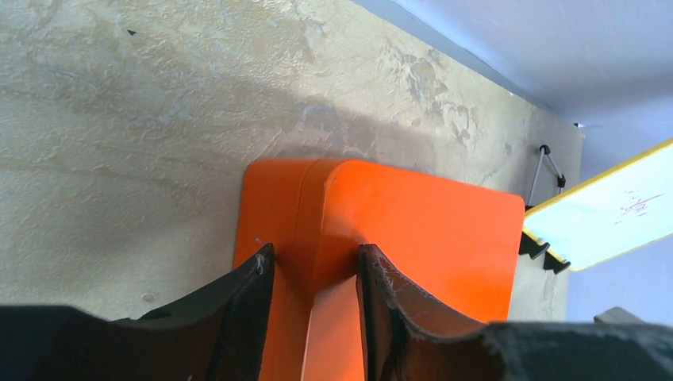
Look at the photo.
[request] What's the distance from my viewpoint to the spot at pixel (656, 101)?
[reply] 0.494 m
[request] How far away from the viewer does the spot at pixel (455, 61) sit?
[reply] 0.322 m
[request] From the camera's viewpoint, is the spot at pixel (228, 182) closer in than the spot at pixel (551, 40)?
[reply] Yep
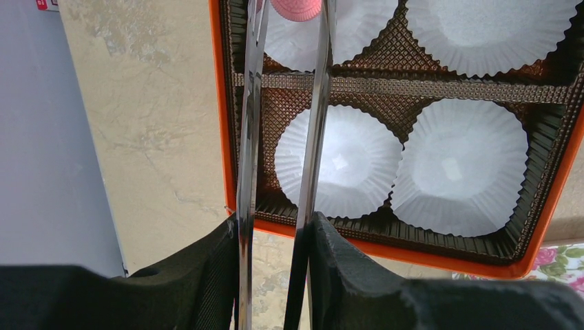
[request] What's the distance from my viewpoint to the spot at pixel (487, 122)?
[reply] 0.189 m
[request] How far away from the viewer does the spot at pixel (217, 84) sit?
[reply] 0.191 m
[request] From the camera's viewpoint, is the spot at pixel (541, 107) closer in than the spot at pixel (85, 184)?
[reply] Yep
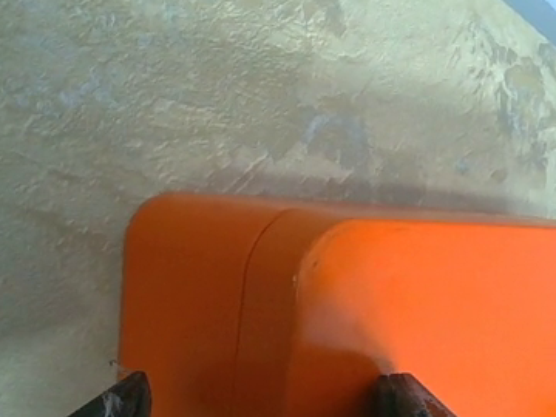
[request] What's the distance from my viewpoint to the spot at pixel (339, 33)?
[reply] 0.218 m
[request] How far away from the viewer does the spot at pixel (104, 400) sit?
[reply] 0.118 m
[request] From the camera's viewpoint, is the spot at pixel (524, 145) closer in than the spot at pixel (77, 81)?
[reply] Nope
